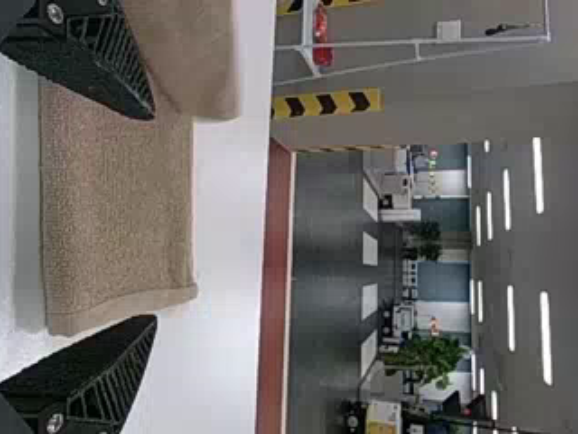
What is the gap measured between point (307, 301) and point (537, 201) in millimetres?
4227

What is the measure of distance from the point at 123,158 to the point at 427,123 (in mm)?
2324

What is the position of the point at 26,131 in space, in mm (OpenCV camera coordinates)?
(-161, -53, 247)

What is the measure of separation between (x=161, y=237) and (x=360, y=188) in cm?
628.1

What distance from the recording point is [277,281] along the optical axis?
297.9cm

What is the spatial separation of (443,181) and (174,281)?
34.768ft

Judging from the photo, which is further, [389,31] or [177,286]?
[389,31]

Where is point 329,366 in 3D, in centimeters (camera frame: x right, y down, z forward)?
(46.6, 170.1, 445.3)

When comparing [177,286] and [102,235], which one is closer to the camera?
[102,235]

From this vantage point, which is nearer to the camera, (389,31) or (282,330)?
(389,31)

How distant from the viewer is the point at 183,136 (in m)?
0.378

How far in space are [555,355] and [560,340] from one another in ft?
1.102

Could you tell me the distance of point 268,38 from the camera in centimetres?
60.7

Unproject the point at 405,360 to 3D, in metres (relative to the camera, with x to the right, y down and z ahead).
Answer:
(2.427, 2.991, 8.027)

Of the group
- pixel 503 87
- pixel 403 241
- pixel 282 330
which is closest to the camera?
pixel 503 87

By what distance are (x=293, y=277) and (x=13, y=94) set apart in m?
3.186

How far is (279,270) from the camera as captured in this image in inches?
119.19

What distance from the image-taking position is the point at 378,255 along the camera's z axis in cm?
840.2

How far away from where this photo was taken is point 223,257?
476 millimetres

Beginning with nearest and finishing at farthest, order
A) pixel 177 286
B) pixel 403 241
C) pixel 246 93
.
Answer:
1. pixel 177 286
2. pixel 246 93
3. pixel 403 241

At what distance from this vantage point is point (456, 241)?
10.264 meters

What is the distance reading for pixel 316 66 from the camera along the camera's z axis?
83.53 inches

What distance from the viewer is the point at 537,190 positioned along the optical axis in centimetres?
568.3
